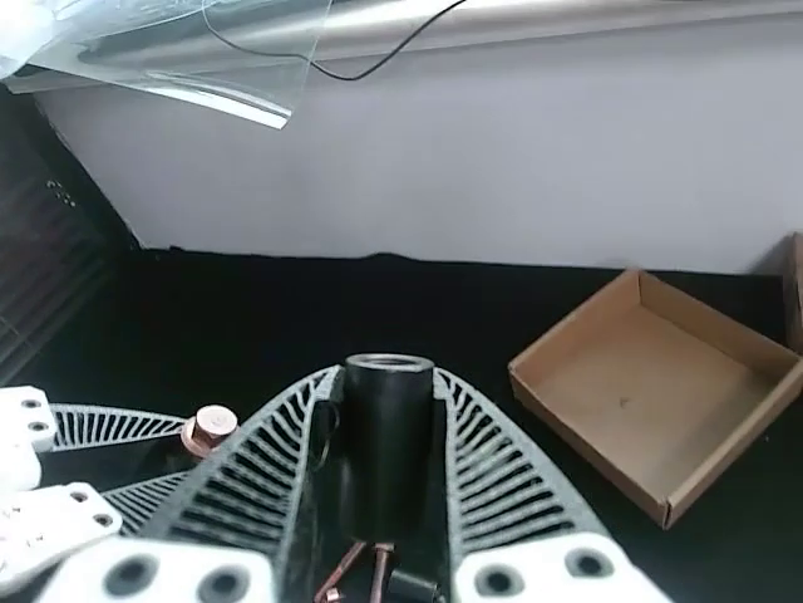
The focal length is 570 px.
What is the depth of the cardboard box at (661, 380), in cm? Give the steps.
Actual span ~ 16.4 cm
Opposite edges: (582, 304), (738, 455)
Span in pixels = sqrt((738 - 582)**2 + (455 - 304)**2) = 217 px
Distance = focal length * actual span / span in pixels = 570 * 16.4 / 217 = 43.1 cm
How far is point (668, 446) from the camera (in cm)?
42.1
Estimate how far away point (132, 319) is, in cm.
70.4
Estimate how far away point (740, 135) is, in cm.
43.8
